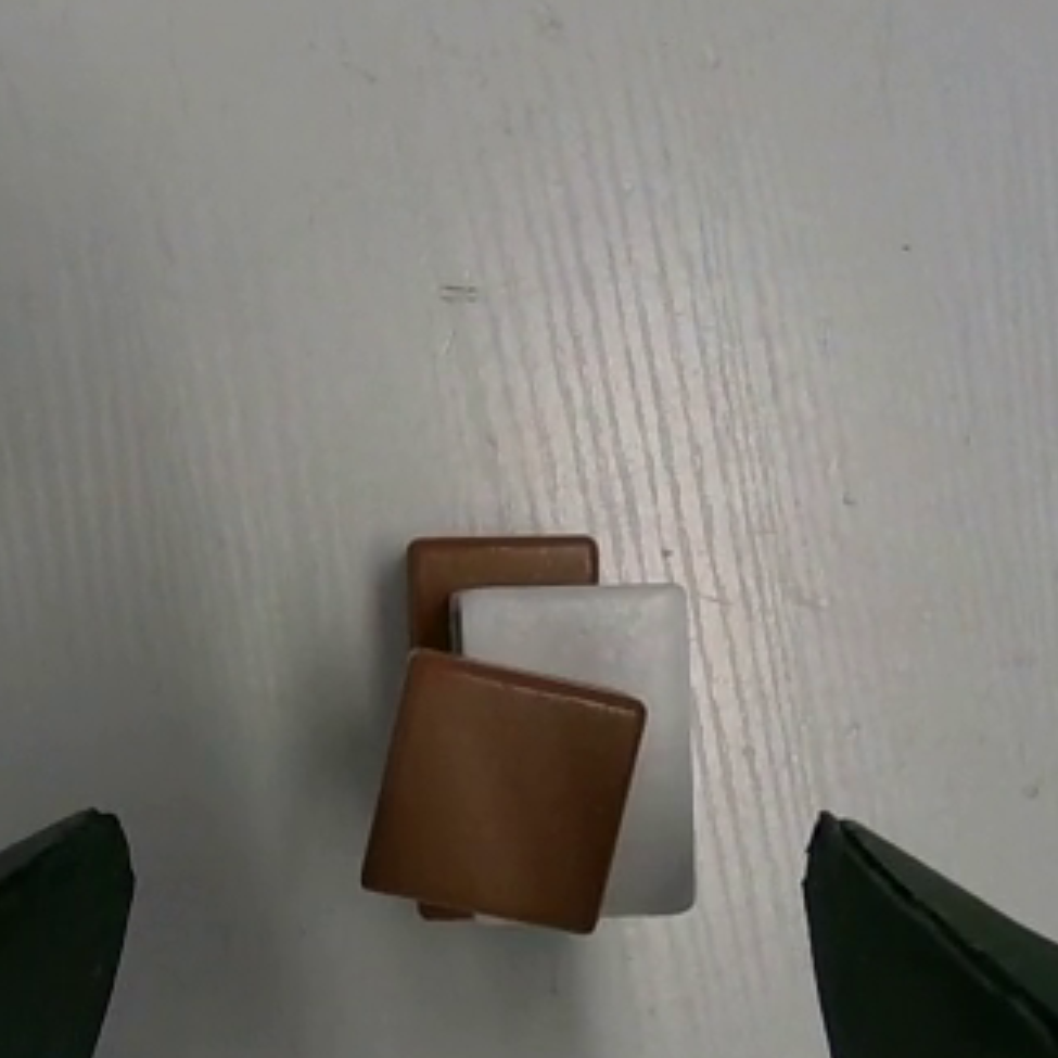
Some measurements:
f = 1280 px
Depth of the brown block located at column 506, row 782 from the viewer? Roughly is fine. Reply in plain English.
=> Roughly 153 millimetres.
how wide is the brown block located at column 506, row 782, more than 10 millimetres?
=> yes
